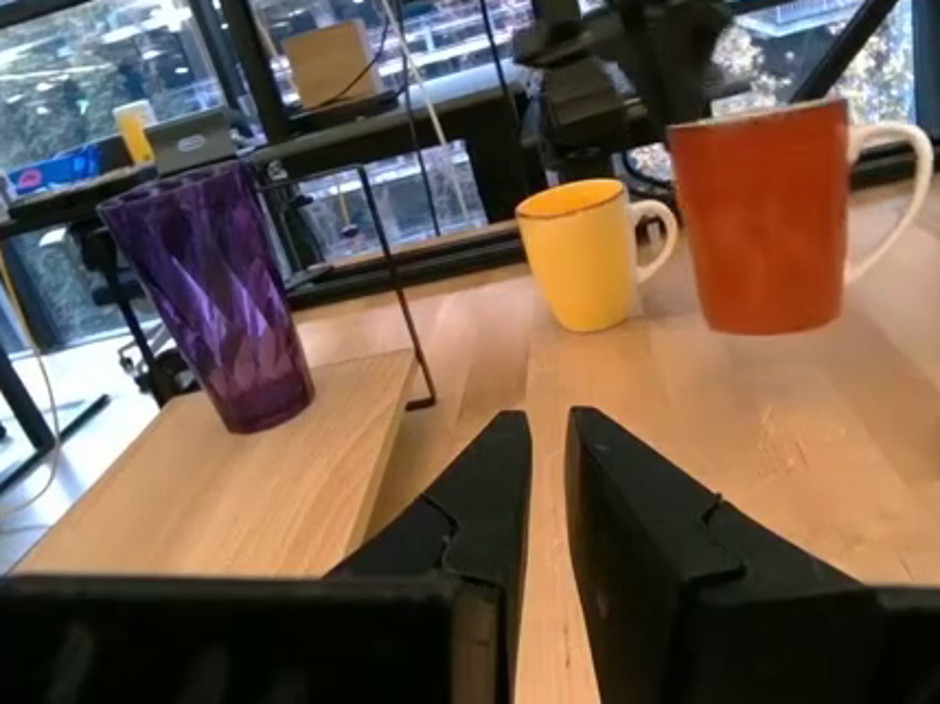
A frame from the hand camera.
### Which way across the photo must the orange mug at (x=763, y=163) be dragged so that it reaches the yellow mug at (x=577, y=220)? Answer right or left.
left

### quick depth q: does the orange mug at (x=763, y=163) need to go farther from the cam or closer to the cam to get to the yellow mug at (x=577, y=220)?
farther

